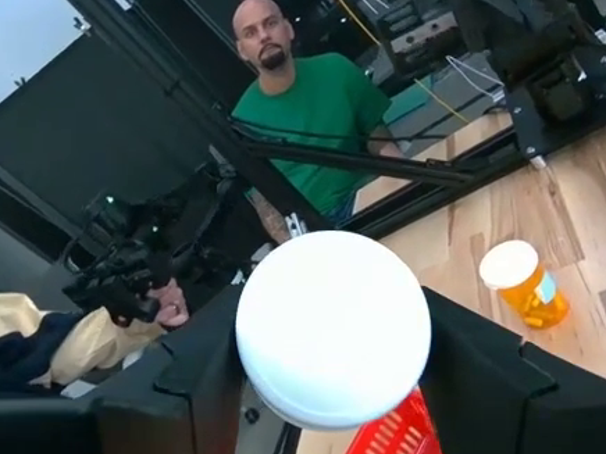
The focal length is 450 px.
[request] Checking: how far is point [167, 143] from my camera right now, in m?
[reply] It's 2.393 m away.
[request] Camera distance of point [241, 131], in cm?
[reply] Depth: 60.7 cm.
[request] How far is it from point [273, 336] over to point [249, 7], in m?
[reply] Just about 1.438 m.
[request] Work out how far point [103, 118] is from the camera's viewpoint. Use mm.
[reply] The camera is 2277 mm from point [103, 118].
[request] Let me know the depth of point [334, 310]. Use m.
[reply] Approximately 0.082 m.
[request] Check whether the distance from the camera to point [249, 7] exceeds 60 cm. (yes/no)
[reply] Yes.
